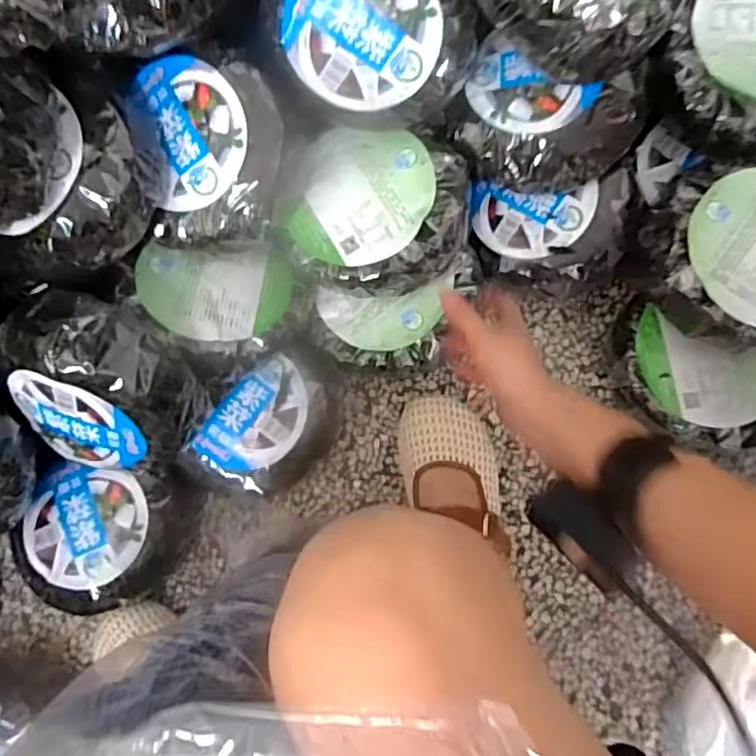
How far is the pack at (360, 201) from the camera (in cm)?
65.2
